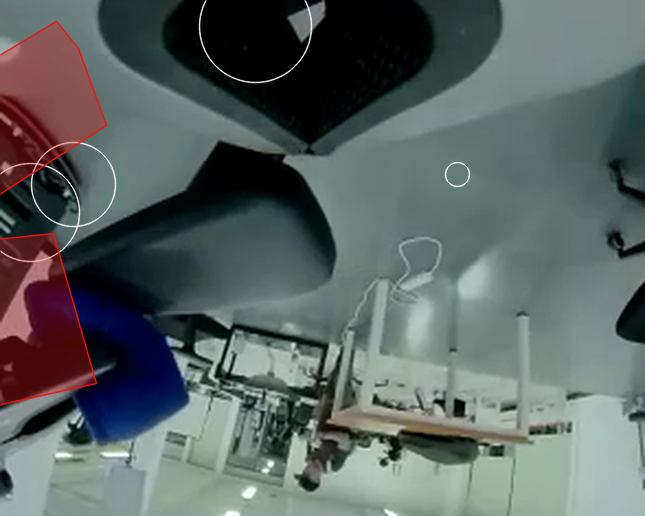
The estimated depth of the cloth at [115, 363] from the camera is 21 cm.
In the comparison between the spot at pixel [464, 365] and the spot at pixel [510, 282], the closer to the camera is the spot at pixel [510, 282].
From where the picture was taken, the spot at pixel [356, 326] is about 253 cm away.
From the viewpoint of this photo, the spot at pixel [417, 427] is 144 cm away.
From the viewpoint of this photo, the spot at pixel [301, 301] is 231 cm away.
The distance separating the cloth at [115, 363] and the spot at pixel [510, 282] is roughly 177 cm.
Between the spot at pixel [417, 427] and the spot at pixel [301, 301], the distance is 118 cm.
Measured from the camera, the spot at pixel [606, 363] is 227 cm away.
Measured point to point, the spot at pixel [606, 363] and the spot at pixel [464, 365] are 131 cm apart.
